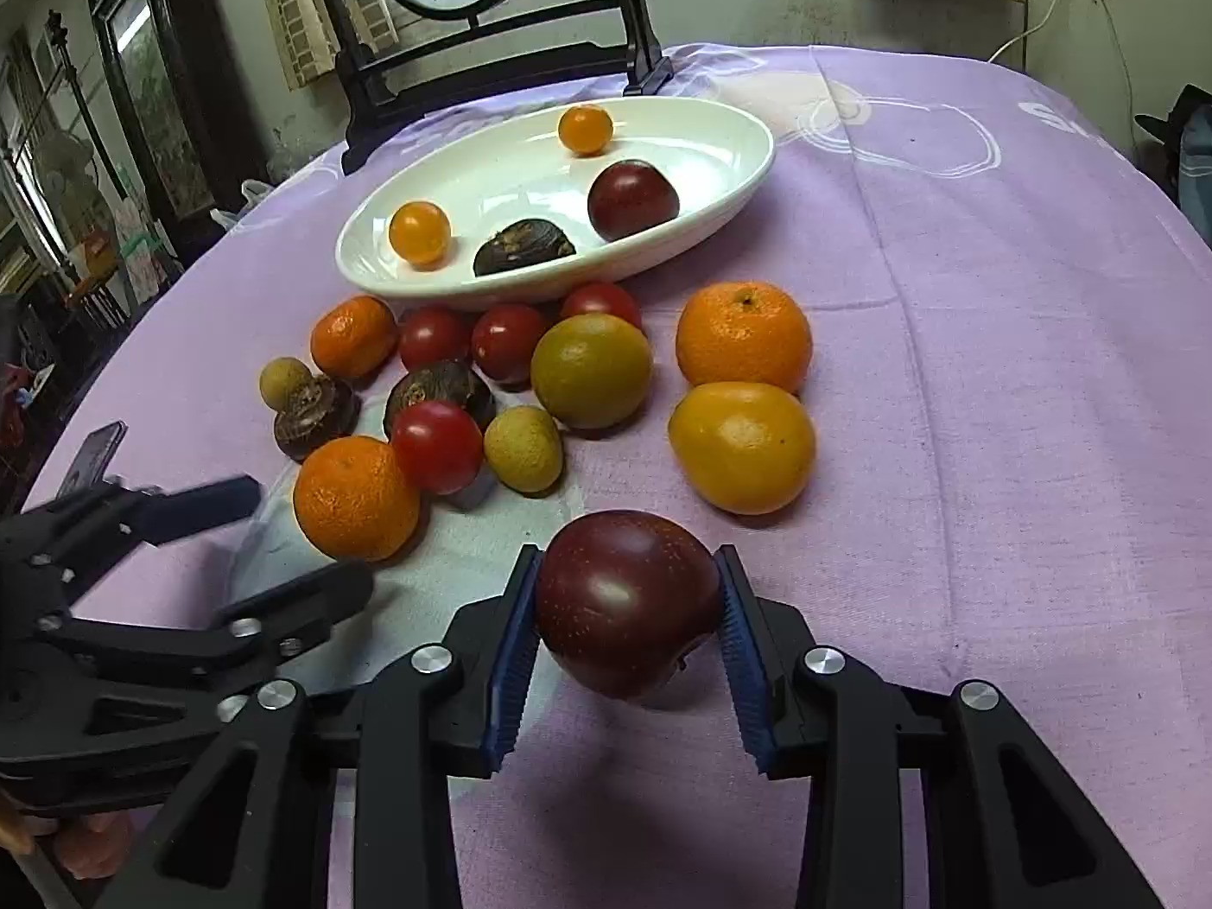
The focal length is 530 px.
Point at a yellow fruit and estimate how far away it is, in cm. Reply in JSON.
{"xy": [739, 439], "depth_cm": 13.3}
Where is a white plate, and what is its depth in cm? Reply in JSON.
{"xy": [504, 174], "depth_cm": 34.3}
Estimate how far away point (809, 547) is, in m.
0.140
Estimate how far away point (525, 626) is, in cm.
9.2
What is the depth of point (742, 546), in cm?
14.5
